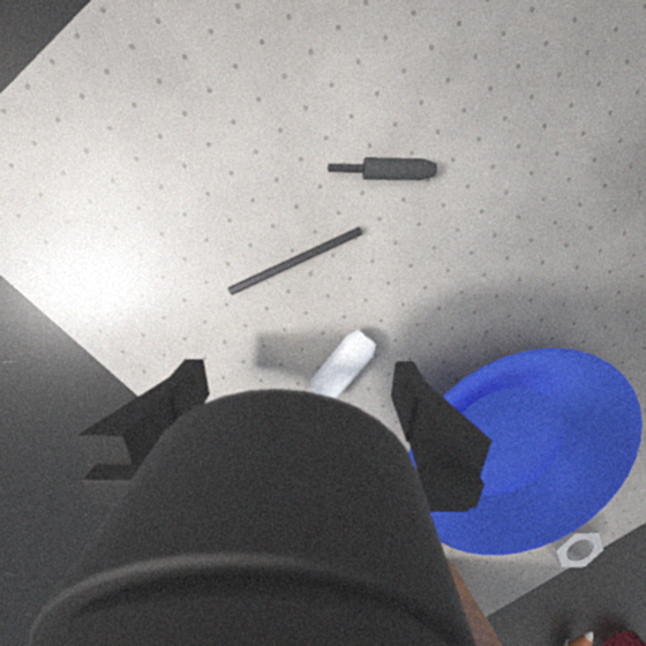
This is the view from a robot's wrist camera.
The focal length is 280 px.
Relative to the camera, the plug at pixel (343, 365) sits at a depth of 15.5 cm.
Of pixel (491, 21) and pixel (491, 496), the one farther from the camera is pixel (491, 496).
Seen from the camera, the nut at pixel (578, 549) lies at a depth of 21.2 cm.
In the real scene, the nut at pixel (578, 549) and pixel (545, 12) are separated by 33.7 cm, point to point.
The distance from the camera to the plate at pixel (543, 448) comes out to 19.3 cm.
In this image, the depth of pixel (545, 12) is roughly 13.1 cm.
Between pixel (640, 460) and pixel (284, 52), the object deeper in the scene is pixel (640, 460).
